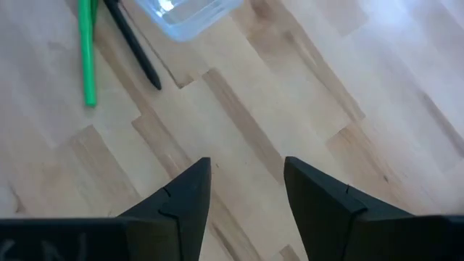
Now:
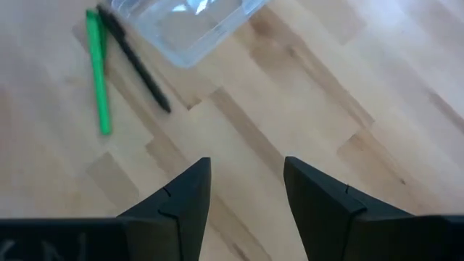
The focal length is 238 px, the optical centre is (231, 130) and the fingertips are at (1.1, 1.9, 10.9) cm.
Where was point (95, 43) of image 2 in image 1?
[84, 8]
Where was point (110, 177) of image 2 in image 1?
[93, 152]
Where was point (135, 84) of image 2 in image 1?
[125, 56]
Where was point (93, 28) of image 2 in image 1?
out of view
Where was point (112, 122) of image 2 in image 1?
[98, 93]
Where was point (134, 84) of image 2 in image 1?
[124, 56]
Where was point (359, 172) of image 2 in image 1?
[344, 165]
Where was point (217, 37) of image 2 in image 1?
[215, 13]
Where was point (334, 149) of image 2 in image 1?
[323, 141]
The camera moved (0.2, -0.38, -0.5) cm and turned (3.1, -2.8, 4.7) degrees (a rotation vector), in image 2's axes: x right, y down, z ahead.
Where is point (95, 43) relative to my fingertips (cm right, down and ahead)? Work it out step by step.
Match in image 1: (84, 8)
Lens distortion: small
Corrected for the turn = (84, 8) rotated by (-3.1, 2.8, -4.7) degrees = (94, 38)
Disparity in y = 38 − 43 = -5 px, too small to triangulate
Depth by eye ≈ 24.6 cm
Right of the camera = (x − centre x) × depth ÷ focal length = (95 − 231) × 24.6 ÷ 238 = -14.1 cm
Down from the camera = (y − centre y) × depth ÷ focal length = (43 − 130) × 24.6 ÷ 238 = -9.0 cm
From the fingertips = (right, down, depth) − fingertips = (-14.1, -9.0, 24.6) − (1.1, 1.9, 10.9) = (-15.2, -10.9, 13.7) cm
Between the fingers? no
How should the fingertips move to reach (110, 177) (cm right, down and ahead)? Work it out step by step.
Match in image 1: (93, 152)
Lens distortion: small
Corrected for the turn = (93, 152) rotated by (-3.1, 2.8, -4.7) degrees = (110, 175)
Disparity in y = 175 − 177 = -2 px, too small to triangulate
Depth by eye ≈ 23.2 cm
Right of the camera ≈ -11.9 cm
Down from the camera ≈ 4.7 cm
From the fingertips = (right, down, depth) − fingertips = (-11.9, 4.7, 23.2) − (1.1, 1.9, 10.9) = (-13.0, 2.8, 12.3) cm
Between the fingers? no
